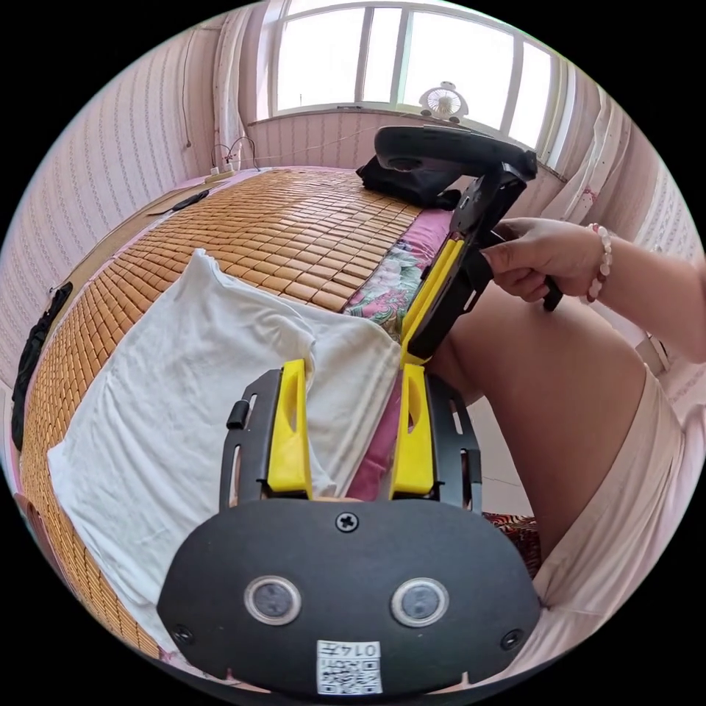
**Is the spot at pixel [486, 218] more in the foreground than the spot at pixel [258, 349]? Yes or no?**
yes

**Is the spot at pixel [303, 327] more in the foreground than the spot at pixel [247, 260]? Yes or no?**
yes

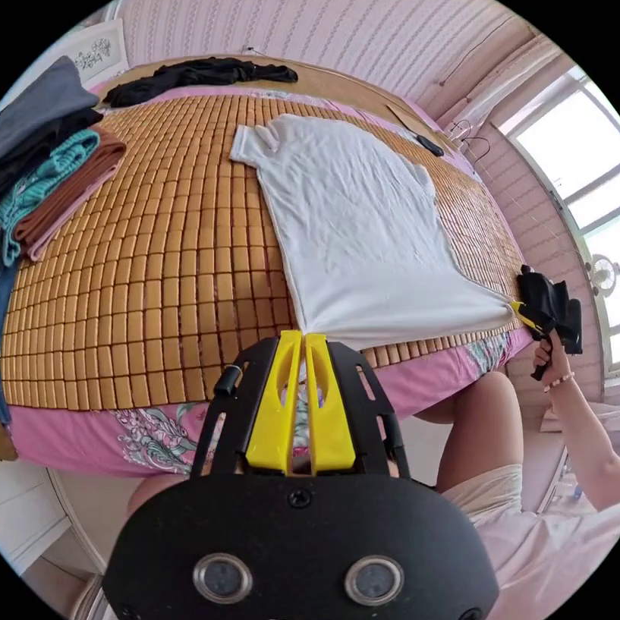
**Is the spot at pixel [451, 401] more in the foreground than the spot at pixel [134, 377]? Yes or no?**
no

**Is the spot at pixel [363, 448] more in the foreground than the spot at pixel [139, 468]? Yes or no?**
yes

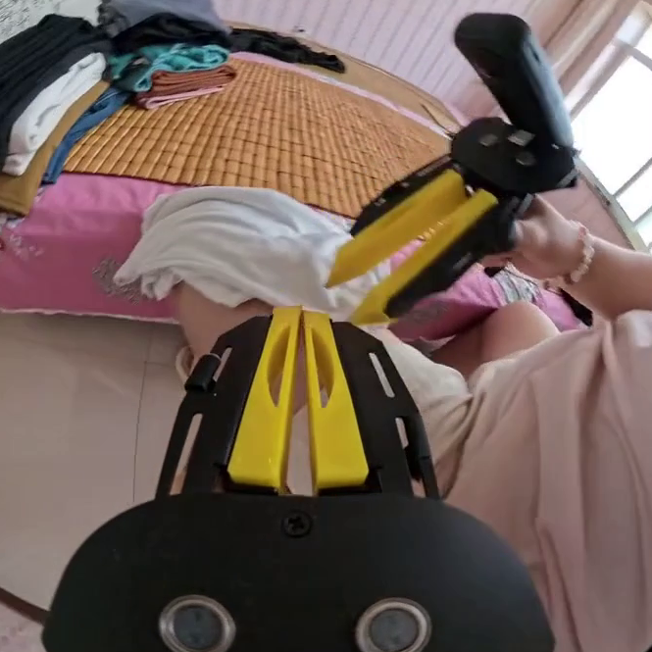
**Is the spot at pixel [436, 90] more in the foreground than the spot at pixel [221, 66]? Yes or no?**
no

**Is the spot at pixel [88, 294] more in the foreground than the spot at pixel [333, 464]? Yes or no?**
no

